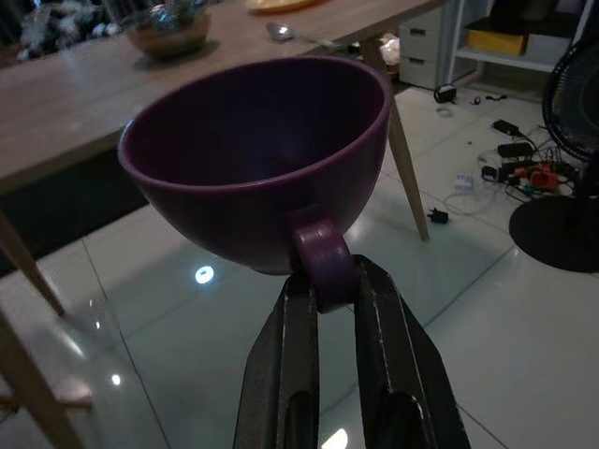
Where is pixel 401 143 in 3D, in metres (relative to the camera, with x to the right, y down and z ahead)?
(0.244, -0.202, 0.946)

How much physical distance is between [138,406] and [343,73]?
98.5cm

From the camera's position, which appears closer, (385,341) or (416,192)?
(385,341)

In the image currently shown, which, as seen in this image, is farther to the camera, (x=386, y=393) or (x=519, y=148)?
(x=519, y=148)

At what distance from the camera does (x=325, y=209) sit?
0.334ft

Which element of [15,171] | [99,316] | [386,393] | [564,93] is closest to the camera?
[386,393]

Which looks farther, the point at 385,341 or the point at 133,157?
the point at 133,157

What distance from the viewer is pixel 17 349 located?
56.1cm

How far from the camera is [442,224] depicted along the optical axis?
120.1 centimetres

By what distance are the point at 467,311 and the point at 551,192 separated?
56.4 centimetres

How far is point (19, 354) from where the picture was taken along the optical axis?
0.56 m

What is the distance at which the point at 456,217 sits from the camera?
1218 mm

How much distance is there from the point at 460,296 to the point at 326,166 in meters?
1.01

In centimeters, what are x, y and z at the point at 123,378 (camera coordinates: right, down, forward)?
(-45.3, 38.7, 95.8)

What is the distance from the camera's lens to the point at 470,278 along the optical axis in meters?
1.03

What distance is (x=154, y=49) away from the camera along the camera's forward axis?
0.64 metres

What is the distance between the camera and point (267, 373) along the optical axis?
6.9 centimetres

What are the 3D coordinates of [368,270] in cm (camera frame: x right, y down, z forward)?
(1.6, 1.1, 9.2)

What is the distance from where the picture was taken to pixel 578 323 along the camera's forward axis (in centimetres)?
89.4

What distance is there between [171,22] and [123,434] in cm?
85.8

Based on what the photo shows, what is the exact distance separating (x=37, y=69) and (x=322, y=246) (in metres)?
0.97

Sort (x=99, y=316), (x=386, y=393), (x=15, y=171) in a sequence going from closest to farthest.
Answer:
(x=386, y=393) < (x=15, y=171) < (x=99, y=316)

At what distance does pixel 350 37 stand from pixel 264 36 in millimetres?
168
